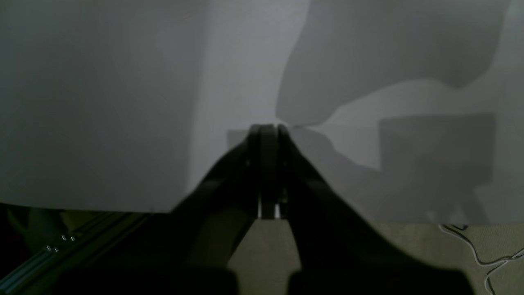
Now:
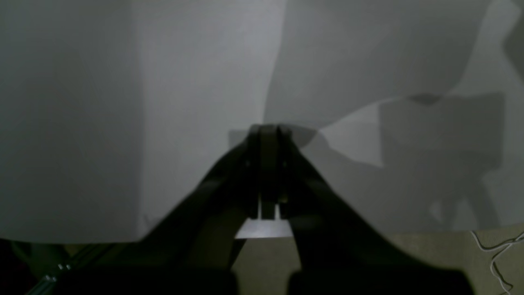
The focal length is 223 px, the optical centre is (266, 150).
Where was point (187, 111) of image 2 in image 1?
[242, 83]
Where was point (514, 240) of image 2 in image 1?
[510, 257]
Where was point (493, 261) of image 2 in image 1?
[488, 277]
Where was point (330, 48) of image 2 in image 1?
[416, 28]
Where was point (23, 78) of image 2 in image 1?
[64, 35]
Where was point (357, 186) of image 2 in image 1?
[411, 175]
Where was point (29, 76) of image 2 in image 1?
[72, 33]
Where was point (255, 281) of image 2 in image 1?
[248, 274]
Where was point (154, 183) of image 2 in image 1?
[189, 157]
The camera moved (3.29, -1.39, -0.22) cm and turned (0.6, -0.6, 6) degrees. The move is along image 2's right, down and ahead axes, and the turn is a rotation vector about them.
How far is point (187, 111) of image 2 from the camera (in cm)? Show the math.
In image 1: (242, 83)
Lens distortion: small
Corrected for the turn = (242, 83) rotated by (-0.6, 0.6, -6) degrees = (238, 88)
Shift in x = 238 − 187 = 51 px
Pixels from centre = 238 − 266 = -28 px
Depth = (focal length × move right − pixels from centre × move ahead) / shift = (223 × 3.29 − (-28) × (-0.22)) / 51 = (733.67 − 6.16) / 51 = 727.51 / 51 = 14.3 cm
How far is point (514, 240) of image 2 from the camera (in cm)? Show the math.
In image 1: (510, 257)
Lens distortion: too large to triangulate
Depth by eye ≈ 58.1 cm
